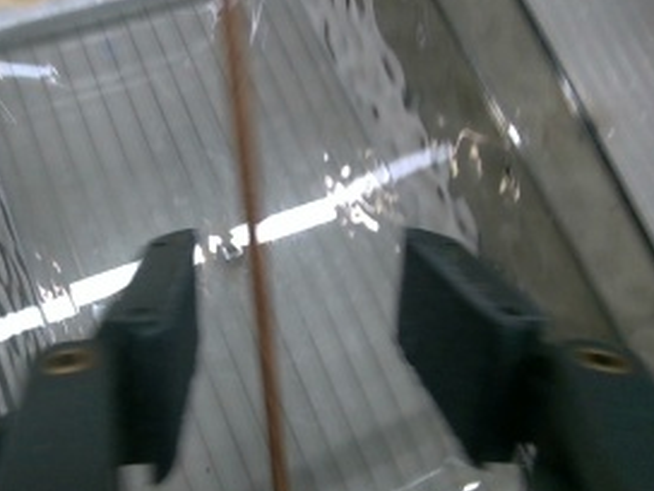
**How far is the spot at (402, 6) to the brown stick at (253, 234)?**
Roughly 0.10m.

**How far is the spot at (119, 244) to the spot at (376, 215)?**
Roughly 0.11m.

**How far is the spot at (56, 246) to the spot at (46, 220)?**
Roughly 0.01m.

